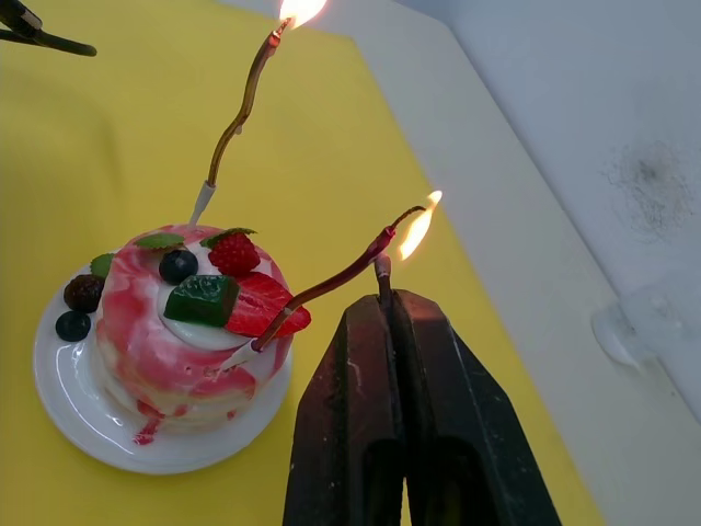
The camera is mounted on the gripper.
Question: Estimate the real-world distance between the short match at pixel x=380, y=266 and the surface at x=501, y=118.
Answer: 0.616 meters.

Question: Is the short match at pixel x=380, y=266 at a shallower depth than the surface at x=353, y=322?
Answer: No.

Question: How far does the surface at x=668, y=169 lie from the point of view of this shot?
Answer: 0.507 meters.

